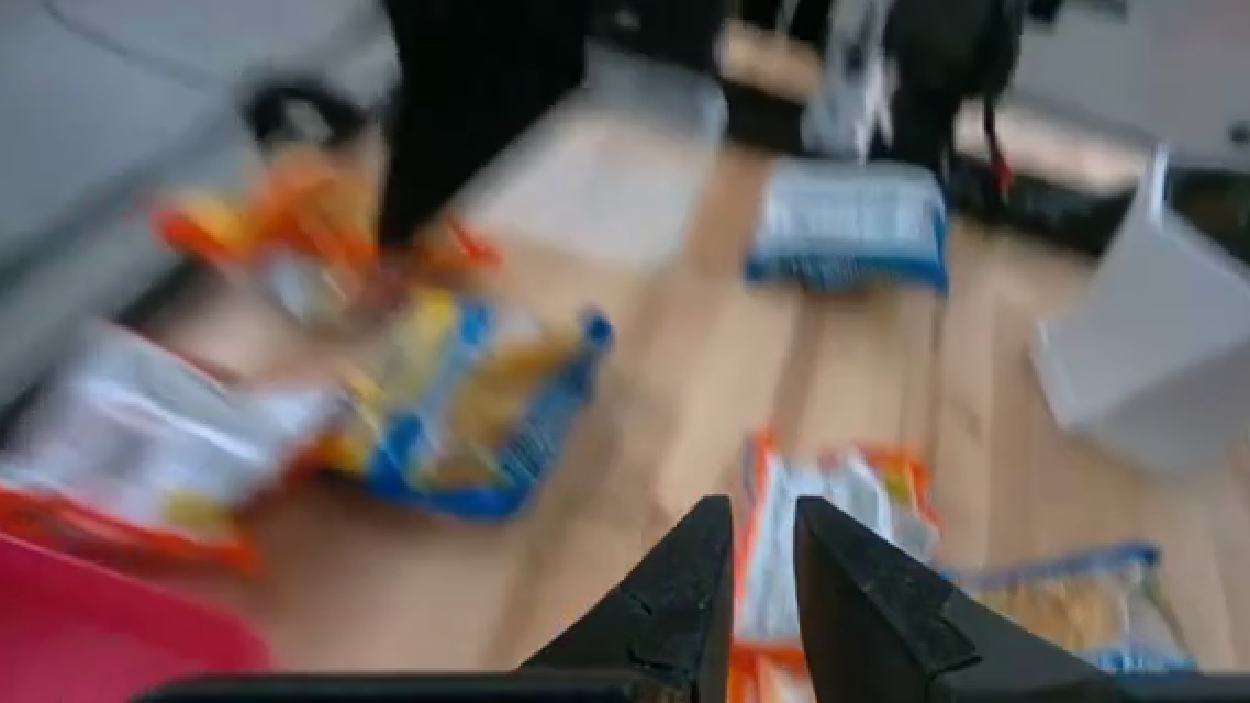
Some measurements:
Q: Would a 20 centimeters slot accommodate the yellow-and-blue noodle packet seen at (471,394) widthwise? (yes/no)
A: yes
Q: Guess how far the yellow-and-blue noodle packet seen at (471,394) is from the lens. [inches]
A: about 13.1 inches
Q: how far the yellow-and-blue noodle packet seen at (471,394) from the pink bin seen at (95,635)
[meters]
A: about 0.170 meters
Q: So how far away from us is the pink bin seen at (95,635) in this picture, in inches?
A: about 10.8 inches
